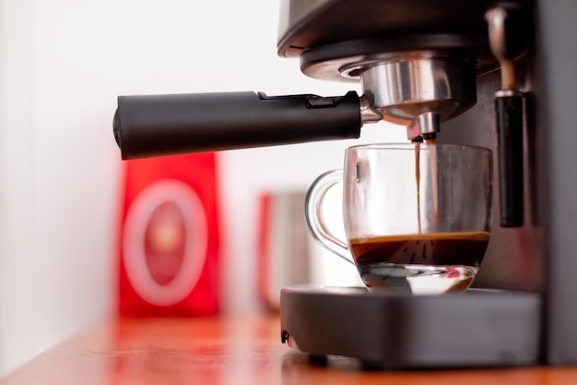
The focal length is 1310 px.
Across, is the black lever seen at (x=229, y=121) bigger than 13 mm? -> yes
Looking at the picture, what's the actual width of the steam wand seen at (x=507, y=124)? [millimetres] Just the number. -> 13
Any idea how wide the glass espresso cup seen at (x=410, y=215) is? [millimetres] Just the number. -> 104
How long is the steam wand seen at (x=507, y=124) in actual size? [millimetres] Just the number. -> 119
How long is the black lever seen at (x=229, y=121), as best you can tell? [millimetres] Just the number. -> 139
